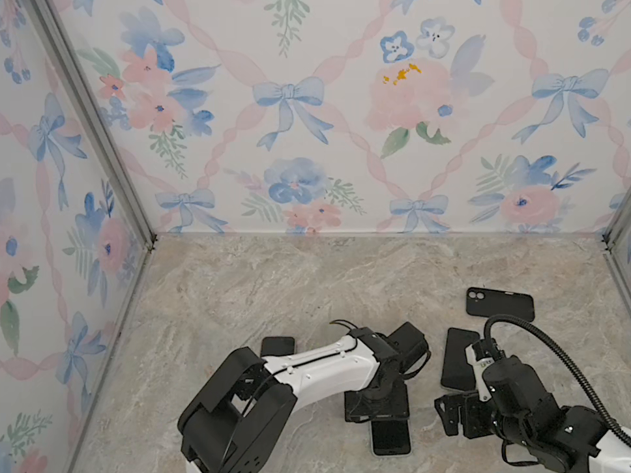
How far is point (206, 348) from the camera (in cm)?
103.2
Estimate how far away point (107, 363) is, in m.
1.061
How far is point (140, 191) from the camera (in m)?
1.163
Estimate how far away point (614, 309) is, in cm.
110.0
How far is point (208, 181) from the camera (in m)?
1.147
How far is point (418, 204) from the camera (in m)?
1.202
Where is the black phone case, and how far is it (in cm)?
(519, 306), 110.3 cm
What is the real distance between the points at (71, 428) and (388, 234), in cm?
82.0
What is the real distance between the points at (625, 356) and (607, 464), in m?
0.554
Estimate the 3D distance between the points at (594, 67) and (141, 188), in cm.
100.9
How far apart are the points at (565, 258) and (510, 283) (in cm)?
17.2
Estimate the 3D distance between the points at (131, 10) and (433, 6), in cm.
52.9
